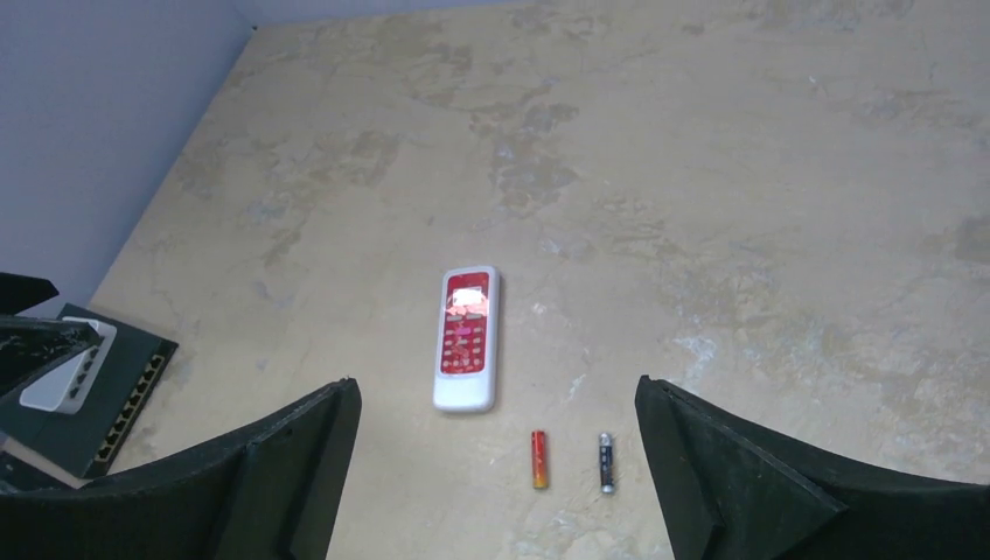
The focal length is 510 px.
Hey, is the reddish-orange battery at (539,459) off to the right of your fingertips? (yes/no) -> Yes
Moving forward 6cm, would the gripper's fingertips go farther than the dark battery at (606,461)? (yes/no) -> No
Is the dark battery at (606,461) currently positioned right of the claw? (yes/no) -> Yes
